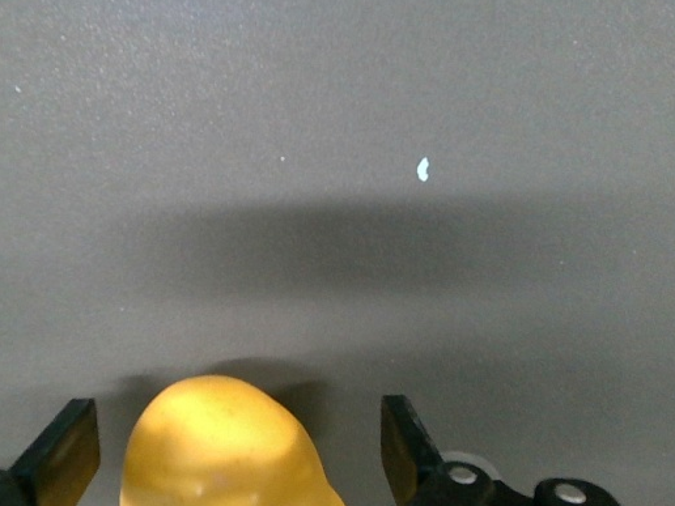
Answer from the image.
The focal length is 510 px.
Q1. The lumpy yellow-tan potato at x=224, y=473 is how far from the camera, in inches? Answer in a sentence.
A1. Along the camera's viewing axis, the lumpy yellow-tan potato at x=224, y=473 is 5.2 inches out.

